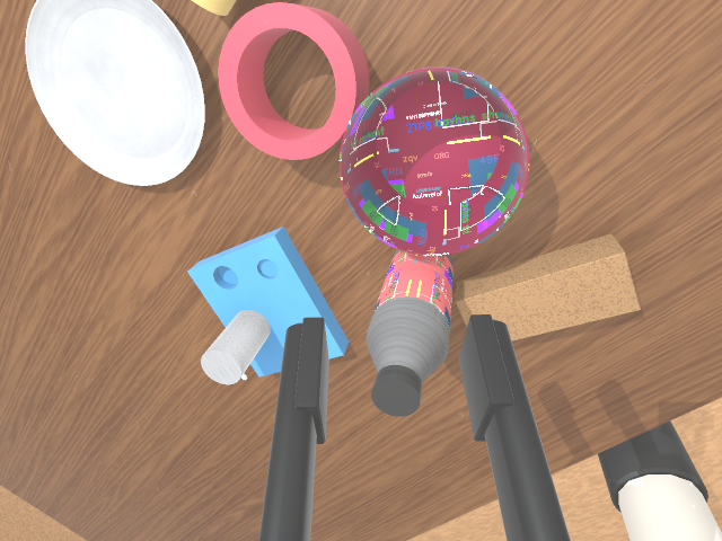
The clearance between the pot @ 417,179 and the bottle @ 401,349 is 19 millimetres.
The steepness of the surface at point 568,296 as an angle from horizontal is 0°.
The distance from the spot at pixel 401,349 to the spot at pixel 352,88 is 185 millimetres.
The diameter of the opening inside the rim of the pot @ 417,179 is 125 millimetres.
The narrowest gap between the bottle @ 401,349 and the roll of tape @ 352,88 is 110 millimetres.
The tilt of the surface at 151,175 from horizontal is 31°.
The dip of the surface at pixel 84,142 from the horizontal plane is 28°.
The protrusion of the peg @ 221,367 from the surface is 68 millimetres.
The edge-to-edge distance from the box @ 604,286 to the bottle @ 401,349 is 6 millimetres.
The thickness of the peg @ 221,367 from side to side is 41 millimetres.
